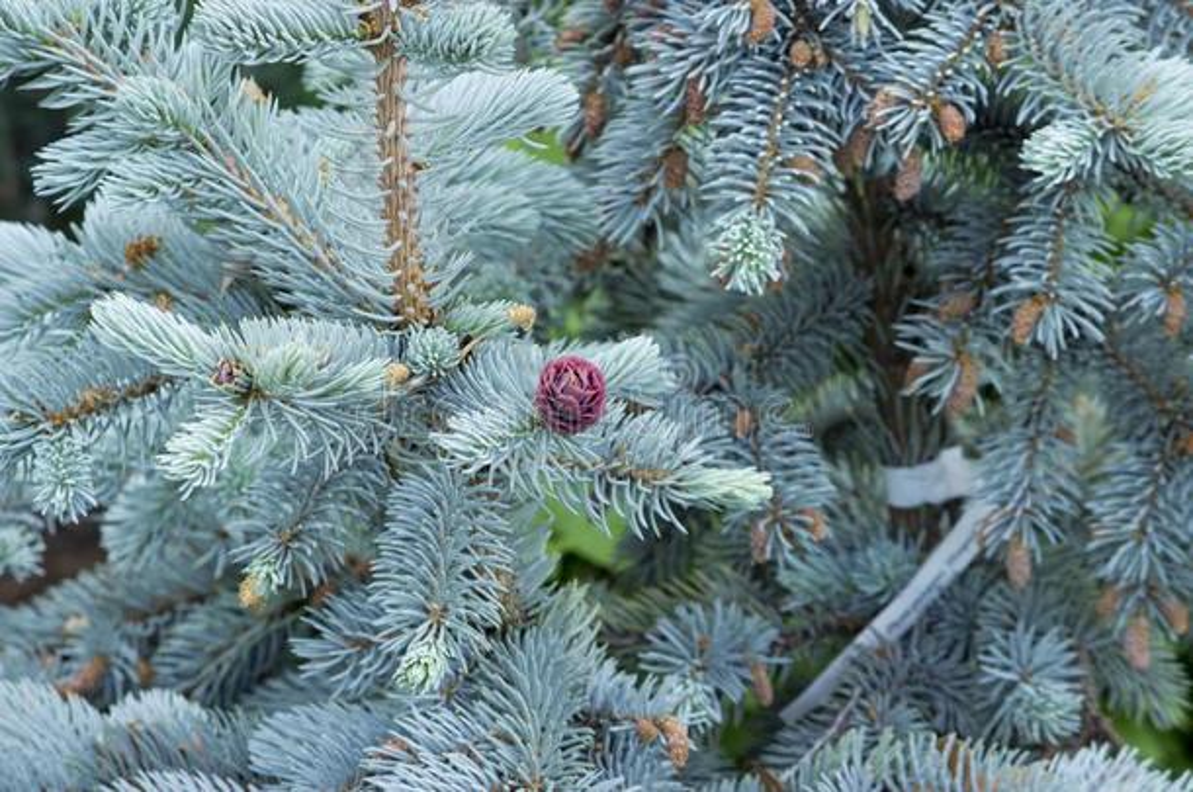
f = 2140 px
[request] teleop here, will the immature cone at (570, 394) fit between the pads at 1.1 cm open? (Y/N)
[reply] N
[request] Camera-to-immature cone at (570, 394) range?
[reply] approximately 68.3 cm
